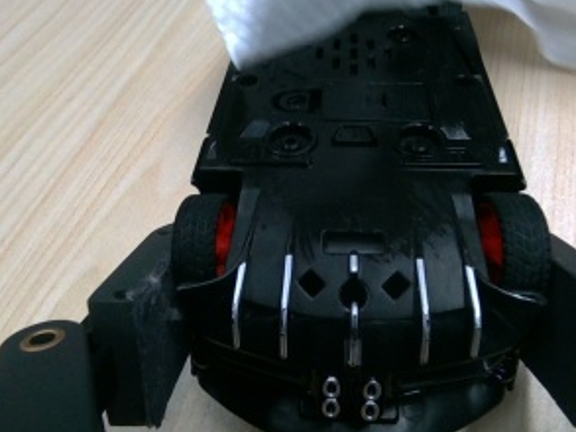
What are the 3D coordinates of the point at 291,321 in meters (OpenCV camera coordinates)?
(0.001, 0.016, 0.065)

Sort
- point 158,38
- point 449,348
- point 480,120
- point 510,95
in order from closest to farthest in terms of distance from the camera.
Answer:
point 449,348
point 480,120
point 510,95
point 158,38

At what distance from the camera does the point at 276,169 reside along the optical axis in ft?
0.27

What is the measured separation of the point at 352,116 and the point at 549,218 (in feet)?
0.22

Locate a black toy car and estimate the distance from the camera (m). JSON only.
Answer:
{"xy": [354, 226], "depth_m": 0.072}

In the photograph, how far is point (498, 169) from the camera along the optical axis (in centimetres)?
7.8

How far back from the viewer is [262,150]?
0.09 metres

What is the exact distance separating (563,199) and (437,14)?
0.06 m

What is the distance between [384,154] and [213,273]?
0.129ft

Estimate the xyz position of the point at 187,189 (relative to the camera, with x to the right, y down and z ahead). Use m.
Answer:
(-0.032, -0.008, 0.139)

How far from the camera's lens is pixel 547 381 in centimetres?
7.3

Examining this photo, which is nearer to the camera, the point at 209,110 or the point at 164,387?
the point at 164,387

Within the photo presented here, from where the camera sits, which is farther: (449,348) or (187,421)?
(187,421)

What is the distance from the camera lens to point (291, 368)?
2.75 inches

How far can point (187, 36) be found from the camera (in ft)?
0.60

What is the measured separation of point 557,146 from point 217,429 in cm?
12.5

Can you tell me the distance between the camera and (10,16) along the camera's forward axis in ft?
0.69

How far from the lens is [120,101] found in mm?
166
